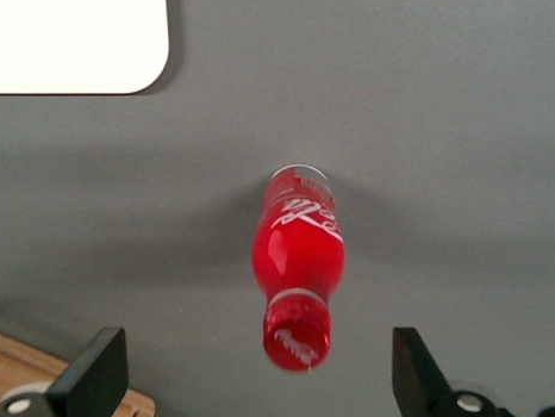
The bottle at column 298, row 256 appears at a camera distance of 227 millimetres.
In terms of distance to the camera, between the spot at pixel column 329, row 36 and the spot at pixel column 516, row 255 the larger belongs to the spot at pixel column 516, row 255.
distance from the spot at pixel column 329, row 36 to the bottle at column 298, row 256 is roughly 170 millimetres
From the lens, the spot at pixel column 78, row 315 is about 397 millimetres away.
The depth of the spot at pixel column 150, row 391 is 424 millimetres.
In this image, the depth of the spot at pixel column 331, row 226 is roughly 253 millimetres.
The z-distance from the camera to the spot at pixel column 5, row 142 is 346 millimetres.
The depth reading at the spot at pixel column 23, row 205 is 363 millimetres.
